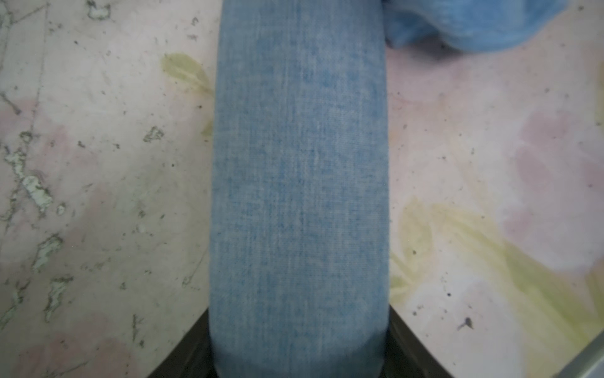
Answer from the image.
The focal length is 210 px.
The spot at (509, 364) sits 10.0 cm from the camera.
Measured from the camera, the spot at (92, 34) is 10.4 cm away.
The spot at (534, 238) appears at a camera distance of 10.4 cm.
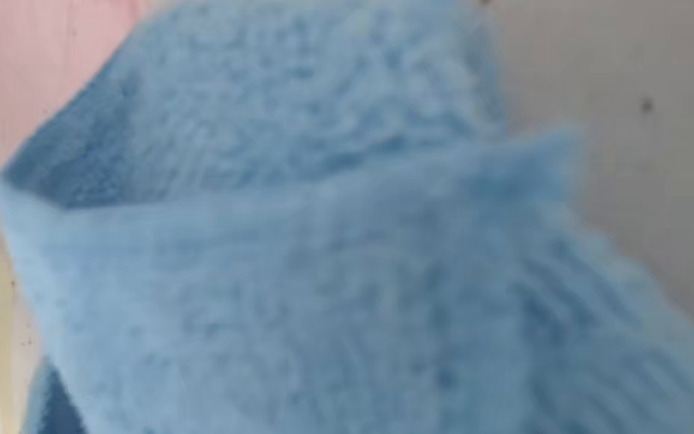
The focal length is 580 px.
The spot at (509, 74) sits 7.5 cm from the camera.
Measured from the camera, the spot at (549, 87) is 7.3 cm away.
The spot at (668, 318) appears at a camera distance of 6.7 cm.
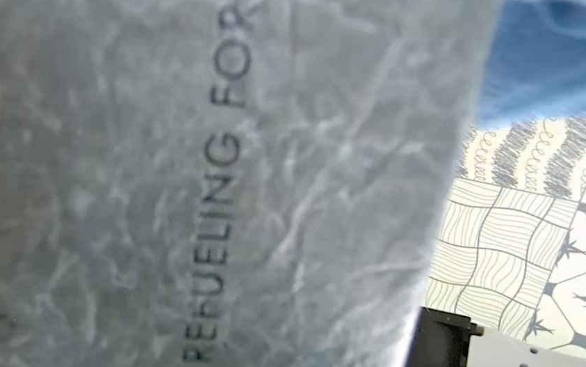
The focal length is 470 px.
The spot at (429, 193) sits 7.6 cm from the camera.
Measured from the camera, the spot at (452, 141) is 7.4 cm away.
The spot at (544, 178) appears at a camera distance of 74.3 cm.
